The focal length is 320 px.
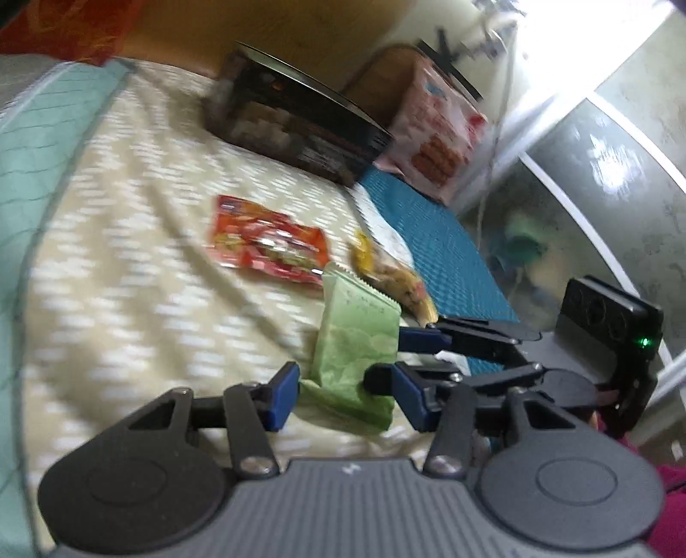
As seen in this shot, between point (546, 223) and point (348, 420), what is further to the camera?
point (546, 223)

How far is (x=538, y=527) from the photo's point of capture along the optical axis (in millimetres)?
37

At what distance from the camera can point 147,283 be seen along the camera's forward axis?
123 millimetres

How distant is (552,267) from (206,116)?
693 mm

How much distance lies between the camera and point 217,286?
15.3cm

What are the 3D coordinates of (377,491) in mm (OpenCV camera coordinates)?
(5, 36, 49)

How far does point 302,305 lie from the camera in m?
0.190

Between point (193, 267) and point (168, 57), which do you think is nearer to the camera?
point (193, 267)

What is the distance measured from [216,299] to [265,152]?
7.40 inches

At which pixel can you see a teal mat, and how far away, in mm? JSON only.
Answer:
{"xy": [437, 248], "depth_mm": 411}

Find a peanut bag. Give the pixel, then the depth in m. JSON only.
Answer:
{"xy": [396, 280], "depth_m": 0.255}

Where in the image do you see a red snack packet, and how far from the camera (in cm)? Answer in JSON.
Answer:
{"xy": [267, 243], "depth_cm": 18.6}

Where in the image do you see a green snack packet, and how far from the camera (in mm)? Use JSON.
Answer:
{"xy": [353, 339], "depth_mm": 172}

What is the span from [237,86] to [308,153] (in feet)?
0.348

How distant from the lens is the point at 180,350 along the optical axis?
0.120m

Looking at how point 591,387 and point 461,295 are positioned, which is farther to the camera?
point 461,295

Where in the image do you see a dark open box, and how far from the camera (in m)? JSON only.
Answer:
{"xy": [296, 125], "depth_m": 0.267}

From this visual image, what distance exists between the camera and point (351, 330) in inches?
6.83

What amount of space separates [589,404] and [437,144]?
0.492 meters

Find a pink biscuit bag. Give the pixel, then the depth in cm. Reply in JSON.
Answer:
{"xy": [433, 137], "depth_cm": 49.3}

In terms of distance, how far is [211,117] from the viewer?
235 mm

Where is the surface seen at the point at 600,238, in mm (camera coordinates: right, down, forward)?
(530, -118, 516)

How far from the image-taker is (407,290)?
10.19 inches
